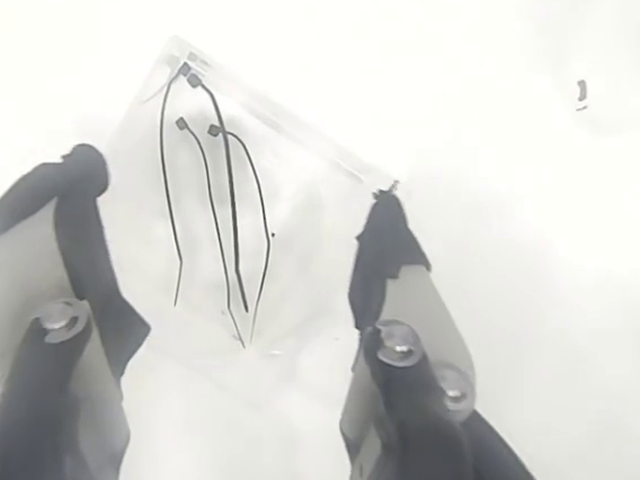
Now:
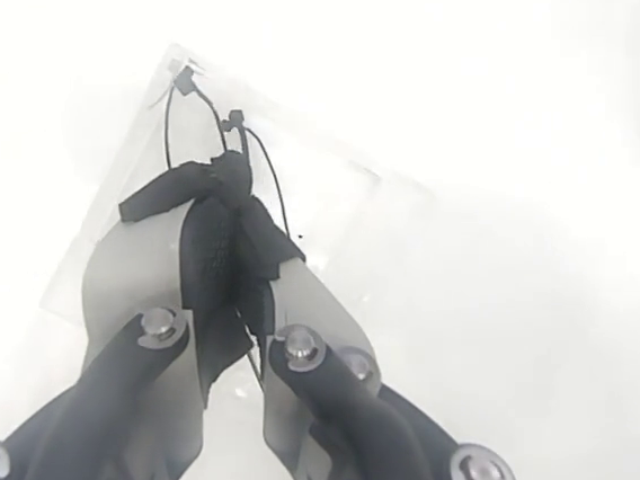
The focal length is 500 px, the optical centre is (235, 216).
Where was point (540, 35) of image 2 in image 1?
[461, 18]
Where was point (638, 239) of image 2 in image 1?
[579, 206]
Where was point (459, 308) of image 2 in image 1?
hidden
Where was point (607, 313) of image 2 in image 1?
[559, 281]
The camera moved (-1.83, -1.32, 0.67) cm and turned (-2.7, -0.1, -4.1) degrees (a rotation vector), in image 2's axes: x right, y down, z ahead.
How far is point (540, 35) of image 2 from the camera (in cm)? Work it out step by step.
In image 1: (461, 18)
Lens distortion: small
Corrected for the turn = (461, 18) rotated by (2.7, 0.1, 4.1) degrees = (481, 7)
Parallax in x = 481 − 540 = -59 px
Pixels from centre = 481 − 235 = 246 px
Depth = (focal length × move right − pixels from centre × move ahead) ÷ parallax = (500 × (-1.83) − 246 × 0.67) ÷ (-59) = (-915 − 164.82) ÷ (-59) = -1079.82 ÷ (-59) = 18.3 cm
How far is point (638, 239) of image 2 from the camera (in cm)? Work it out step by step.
In image 1: (579, 206)
Lens distortion: small
Corrected for the turn = (579, 206) rotated by (2.7, 0.1, 4.1) degrees = (581, 207)
Parallax in x = 581 − 638 = -57 px
Pixels from centre = 581 − 235 = 346 px
Depth = (focal length × move right − pixels from centre × move ahead) ÷ parallax = (500 × (-1.83) − 346 × 0.67) ÷ (-57) = (-915 − 231.82) ÷ (-57) = -1146.82 ÷ (-57) = 20.1 cm
